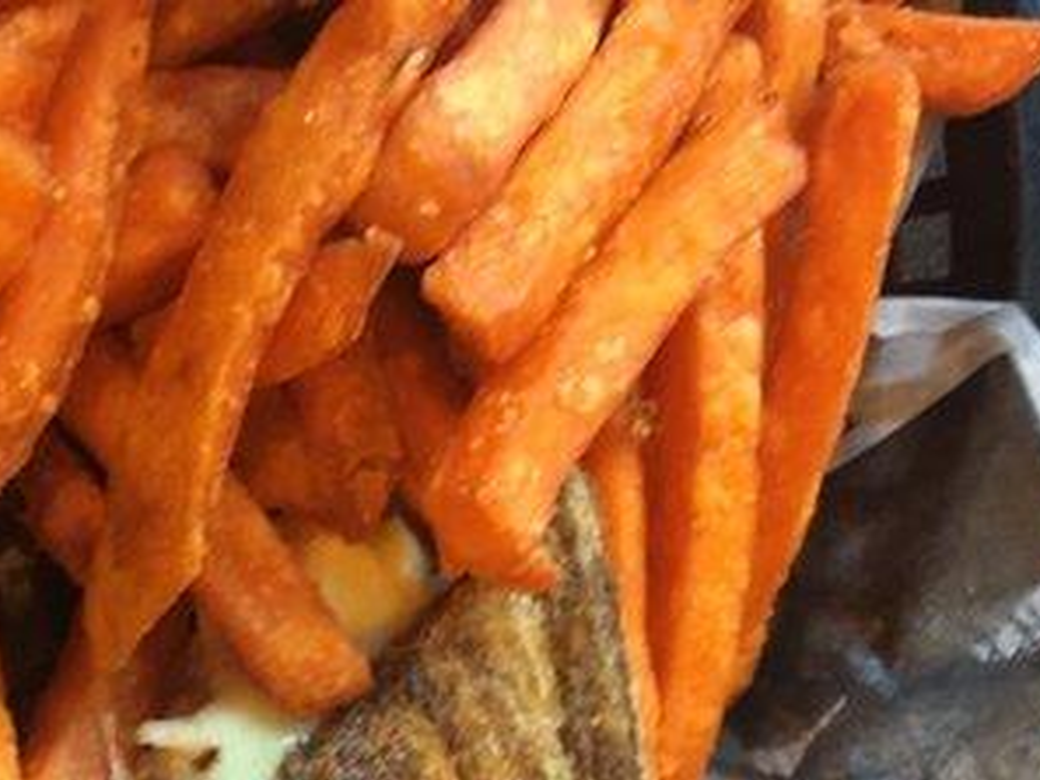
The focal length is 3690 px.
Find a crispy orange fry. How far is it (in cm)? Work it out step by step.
Position in the image: (828, 309)
Edge pixels: (744, 680), (884, 57)
Size in the image = √((884 - 744)² + (680 - 57)²) = 639 px
Real size ≈ 8.3 cm
Distance from the camera = focal length · real size / size in the image = 3690 · 8.3 / 639 = 47.9 cm
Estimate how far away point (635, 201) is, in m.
0.449
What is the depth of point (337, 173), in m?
0.426
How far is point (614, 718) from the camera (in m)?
0.460
